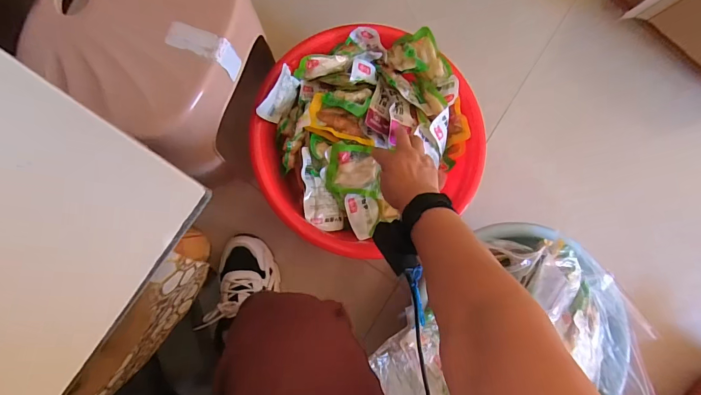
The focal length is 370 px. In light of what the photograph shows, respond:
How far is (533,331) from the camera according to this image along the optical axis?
0.770 feet

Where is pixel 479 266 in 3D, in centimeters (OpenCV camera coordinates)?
(10.4, 5.6, 29.9)

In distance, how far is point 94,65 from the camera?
16.39 inches

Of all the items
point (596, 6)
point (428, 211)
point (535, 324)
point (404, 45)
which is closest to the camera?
point (535, 324)

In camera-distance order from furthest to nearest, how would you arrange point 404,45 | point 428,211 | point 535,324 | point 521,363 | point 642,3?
1. point 642,3
2. point 404,45
3. point 428,211
4. point 535,324
5. point 521,363

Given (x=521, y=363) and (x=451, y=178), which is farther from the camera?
(x=451, y=178)

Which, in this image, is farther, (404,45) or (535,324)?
(404,45)

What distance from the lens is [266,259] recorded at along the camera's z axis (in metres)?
0.630

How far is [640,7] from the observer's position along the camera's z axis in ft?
2.367

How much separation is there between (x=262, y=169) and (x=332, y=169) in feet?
0.362

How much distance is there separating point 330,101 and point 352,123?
0.171 feet

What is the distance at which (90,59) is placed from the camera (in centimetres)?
41.6

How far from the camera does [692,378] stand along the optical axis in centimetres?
70.4

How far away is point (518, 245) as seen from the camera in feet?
1.860

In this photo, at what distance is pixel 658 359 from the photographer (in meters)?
0.748

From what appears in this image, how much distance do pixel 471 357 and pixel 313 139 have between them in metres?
0.433

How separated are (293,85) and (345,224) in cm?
24.2

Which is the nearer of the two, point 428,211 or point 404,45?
point 428,211

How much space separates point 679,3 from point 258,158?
856mm

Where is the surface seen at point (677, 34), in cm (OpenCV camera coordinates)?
(66.8, -33.3, 75.6)

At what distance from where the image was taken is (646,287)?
78.7 cm

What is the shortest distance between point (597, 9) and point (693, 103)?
0.298 meters

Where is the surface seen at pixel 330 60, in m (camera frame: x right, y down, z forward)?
(-0.031, -0.213, 0.577)
